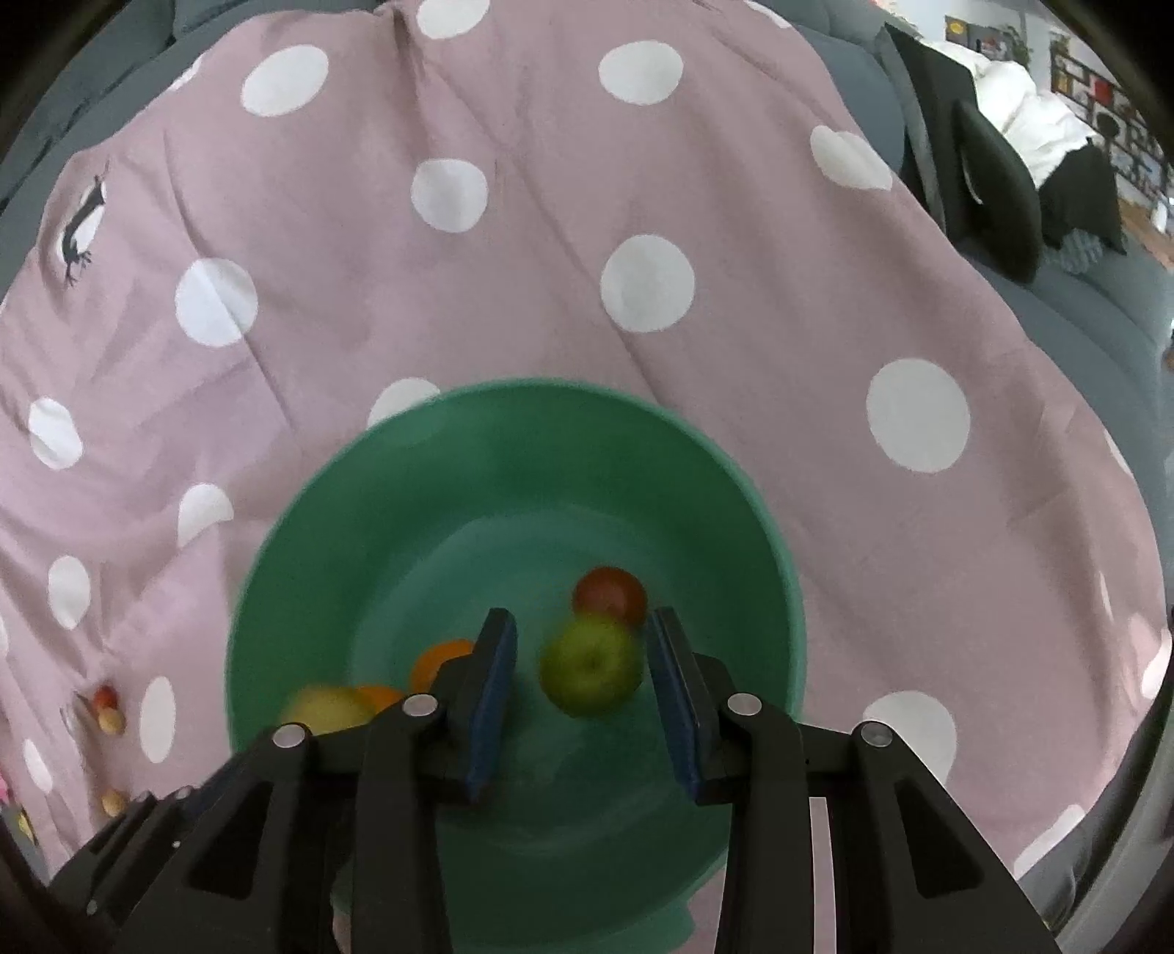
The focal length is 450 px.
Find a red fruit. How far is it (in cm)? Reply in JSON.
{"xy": [609, 591], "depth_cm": 17.8}
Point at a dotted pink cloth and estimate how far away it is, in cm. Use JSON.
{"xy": [356, 216], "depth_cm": 24.8}
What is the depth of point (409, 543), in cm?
21.5
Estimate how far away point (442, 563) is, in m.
0.22
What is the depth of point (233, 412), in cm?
26.6
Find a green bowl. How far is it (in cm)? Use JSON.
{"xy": [486, 494], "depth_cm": 21.9}
